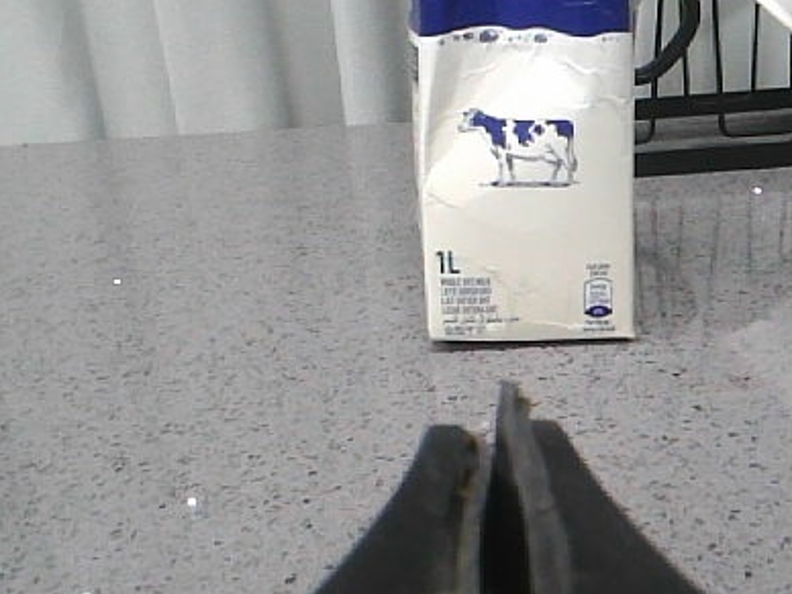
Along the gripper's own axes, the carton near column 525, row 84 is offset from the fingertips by 1.6 centimeters right, 1.2 centimeters up and 23.0 centimeters forward.
